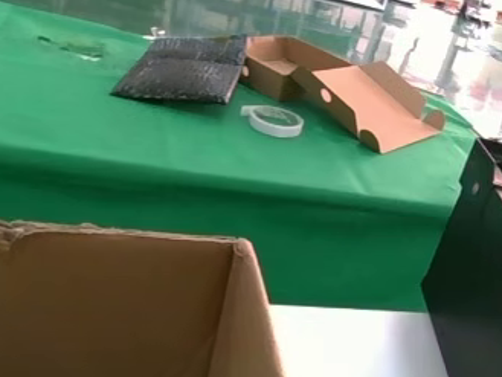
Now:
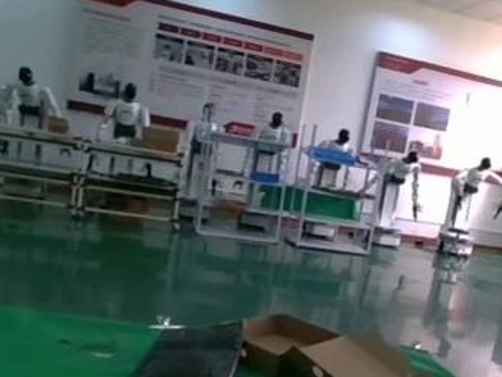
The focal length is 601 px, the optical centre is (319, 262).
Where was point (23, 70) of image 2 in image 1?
out of view
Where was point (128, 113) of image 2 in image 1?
out of view
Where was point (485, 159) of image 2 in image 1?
out of view
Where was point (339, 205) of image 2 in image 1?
out of view
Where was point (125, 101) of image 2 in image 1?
out of view
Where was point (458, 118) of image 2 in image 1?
out of view
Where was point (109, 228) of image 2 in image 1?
out of view
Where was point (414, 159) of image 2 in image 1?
out of view
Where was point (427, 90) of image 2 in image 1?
out of view
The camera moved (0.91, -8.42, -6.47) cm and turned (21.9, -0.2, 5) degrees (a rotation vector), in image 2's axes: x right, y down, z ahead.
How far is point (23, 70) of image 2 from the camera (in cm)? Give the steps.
In image 1: out of view, so can't triangulate
Estimated depth ≈ 693.3 cm
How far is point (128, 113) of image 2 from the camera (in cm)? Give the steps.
In image 1: out of view, so can't triangulate
Estimated depth ≈ 704.4 cm
